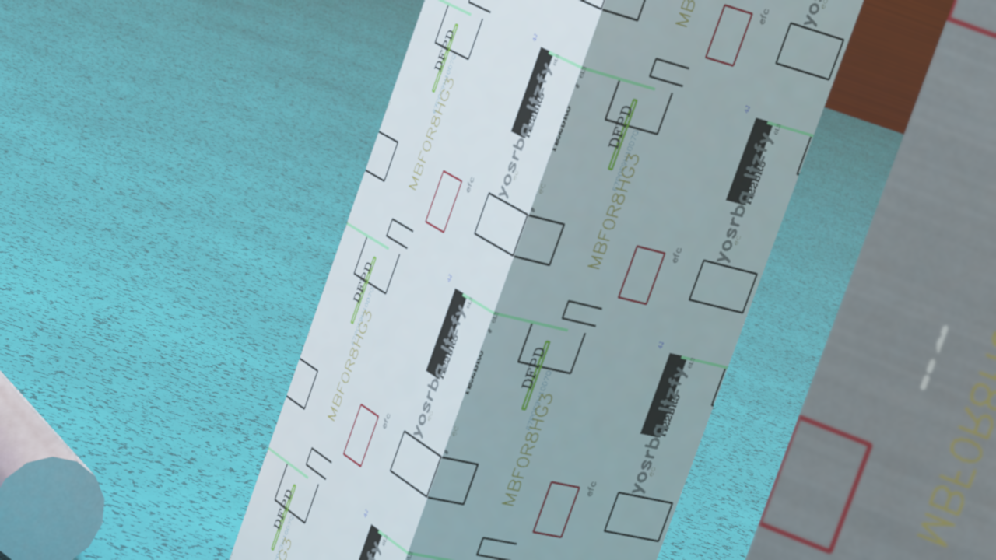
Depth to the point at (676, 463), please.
76.7 cm
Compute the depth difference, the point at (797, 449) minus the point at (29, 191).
-76.1 cm
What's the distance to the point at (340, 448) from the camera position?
76.3 cm
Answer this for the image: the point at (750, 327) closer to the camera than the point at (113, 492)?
nope
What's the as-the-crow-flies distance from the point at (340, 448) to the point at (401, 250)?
4.8 cm
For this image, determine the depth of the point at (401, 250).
75.9 cm
